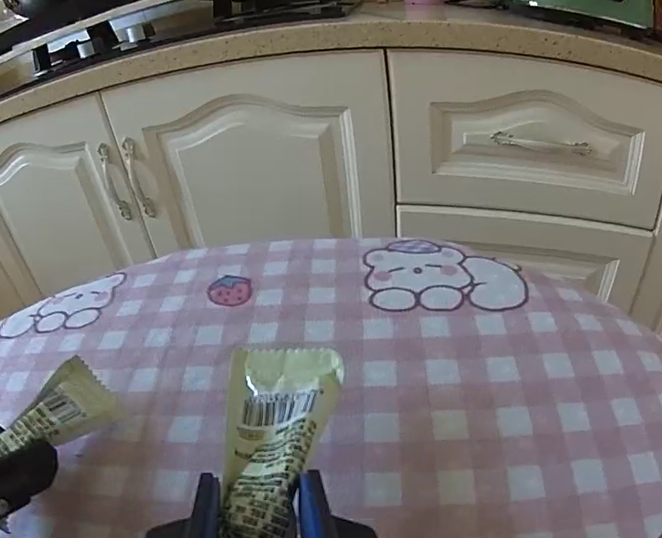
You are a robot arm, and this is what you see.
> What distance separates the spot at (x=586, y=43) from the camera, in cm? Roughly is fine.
approximately 48 cm
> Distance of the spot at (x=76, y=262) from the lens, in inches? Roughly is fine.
approximately 32 in
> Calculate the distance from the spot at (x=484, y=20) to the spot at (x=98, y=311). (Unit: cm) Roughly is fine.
approximately 56 cm
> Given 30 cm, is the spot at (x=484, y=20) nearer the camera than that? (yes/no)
no
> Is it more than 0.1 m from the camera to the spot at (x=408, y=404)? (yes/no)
yes
